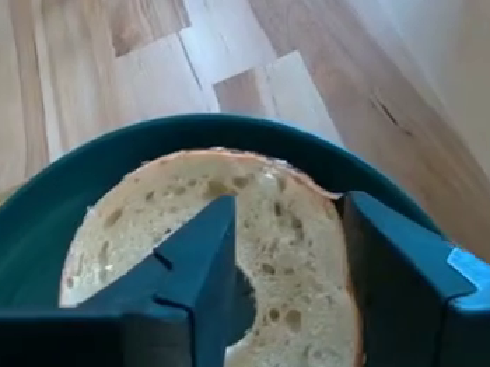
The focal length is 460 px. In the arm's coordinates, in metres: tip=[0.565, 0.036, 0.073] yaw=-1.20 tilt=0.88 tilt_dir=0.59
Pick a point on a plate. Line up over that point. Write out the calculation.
Plate: at (3, 261)
Going straight down, the gripper lands at: (316, 255)
Error right in the image ~ -0.119 m
Error up in the image ~ 0.006 m
Image right, in the arm's axes = (cos(yaw), sin(yaw)) = (cos(-1.20), sin(-1.20)) = (0.362, -0.932)
Image up, in the arm's axes = (-sin(yaw), cos(yaw)) = (0.932, 0.362)
Move = error right * image right + error up * image up = -0.119 * (0.362, -0.932) + 0.006 * (0.932, 0.362) = (-0.037, 0.113) m
Goal = tip + move = (0.565, 0.036) + (-0.037, 0.113) = (0.528, 0.149) m
Distance to move = sqrt((-0.037)**2 + 0.113**2) = 0.119 m
Lined up to begin with (within 0.02 m)? 0.119 >= 0.02, so no
